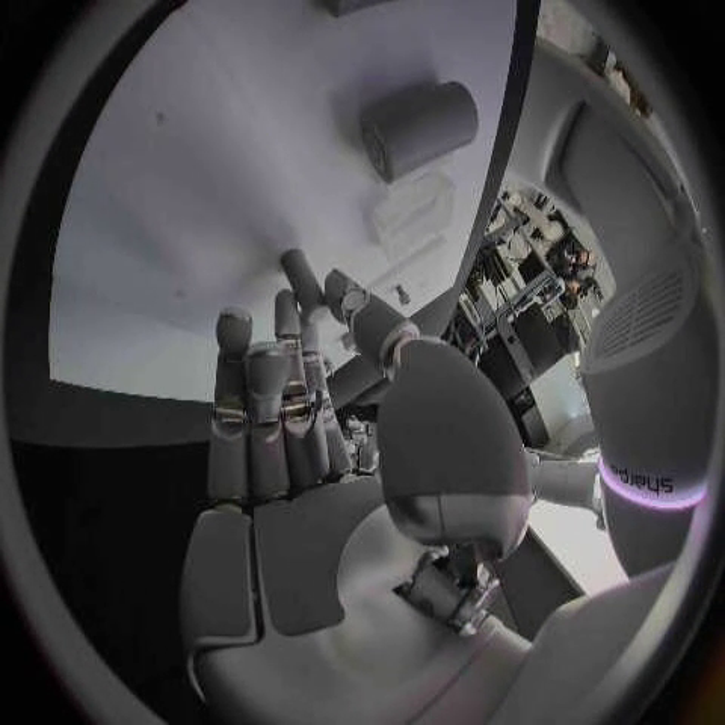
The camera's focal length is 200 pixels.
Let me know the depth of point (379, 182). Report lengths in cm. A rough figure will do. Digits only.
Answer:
12
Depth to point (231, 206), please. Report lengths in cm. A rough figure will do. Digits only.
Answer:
8
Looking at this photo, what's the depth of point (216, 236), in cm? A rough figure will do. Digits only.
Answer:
9
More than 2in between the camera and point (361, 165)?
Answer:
Yes
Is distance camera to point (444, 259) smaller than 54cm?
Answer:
Yes
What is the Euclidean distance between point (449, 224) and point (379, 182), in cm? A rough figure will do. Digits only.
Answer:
12
